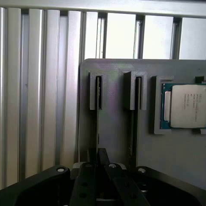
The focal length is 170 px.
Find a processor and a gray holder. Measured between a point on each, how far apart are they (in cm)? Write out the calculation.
Processor: at (187, 106), depth ≈ 16.1 cm
Gray holder: at (177, 163), depth ≈ 17.9 cm
Offset across the image ≈ 6.1 cm
Depth offset = 17.9 - 16.1 = 1.8 cm
Straight-line distance = √(offset across the image² + depth offset²) = √(6.1² + 1.8²) = 6.4 cm
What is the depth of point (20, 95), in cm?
18.0
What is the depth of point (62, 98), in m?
0.182
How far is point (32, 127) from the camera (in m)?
0.182
